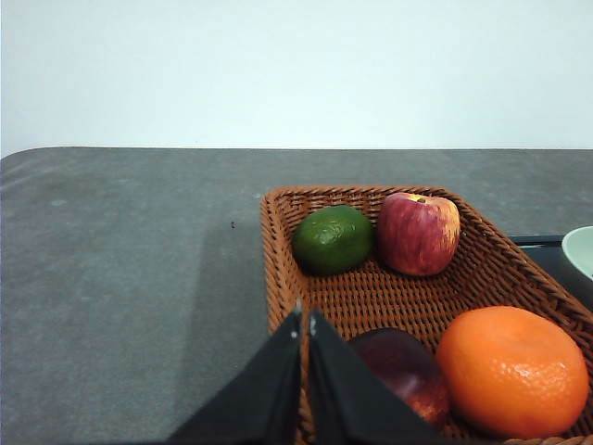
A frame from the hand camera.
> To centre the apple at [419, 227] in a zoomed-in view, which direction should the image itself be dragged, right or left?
Left.
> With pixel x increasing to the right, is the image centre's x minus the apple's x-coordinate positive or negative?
Negative.
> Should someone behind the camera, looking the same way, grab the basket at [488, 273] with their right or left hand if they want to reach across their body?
Left.
